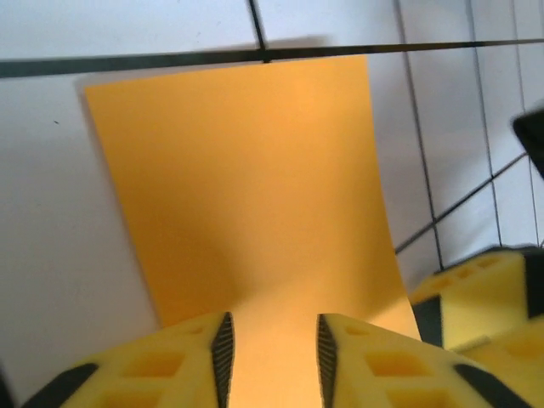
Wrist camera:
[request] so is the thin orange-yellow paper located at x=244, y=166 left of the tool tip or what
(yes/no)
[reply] yes
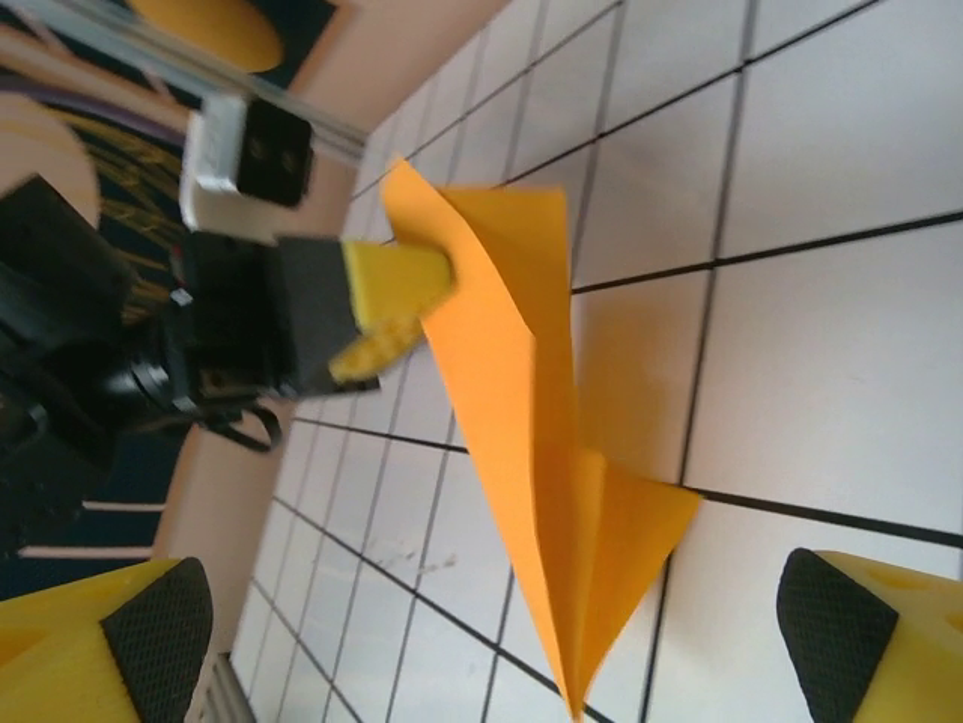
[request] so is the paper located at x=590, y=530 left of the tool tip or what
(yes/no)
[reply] no
